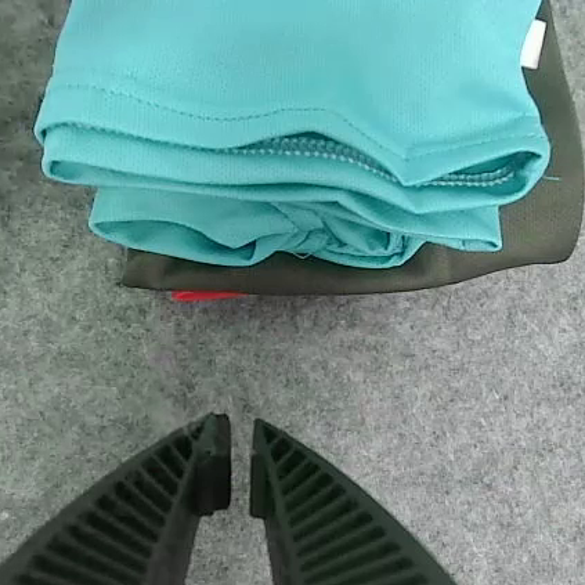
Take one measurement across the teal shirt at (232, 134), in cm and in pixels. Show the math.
Physical size ≈ 14.3 cm
Endpoints: (36, 134), (544, 134)
Size in the image = 544 - 36 = 508 px
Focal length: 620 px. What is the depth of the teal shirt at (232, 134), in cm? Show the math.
Distance = focal length × physical size / size in the image = 620 × 14.3 / 508 = 17.5 cm
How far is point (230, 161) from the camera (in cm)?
17.5
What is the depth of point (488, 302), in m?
0.256
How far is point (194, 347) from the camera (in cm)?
22.9
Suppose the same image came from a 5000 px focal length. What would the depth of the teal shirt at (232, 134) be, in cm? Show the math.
Distance = focal length × physical size / size in the image = 5000 × 14.3 / 508 = 140.7 cm
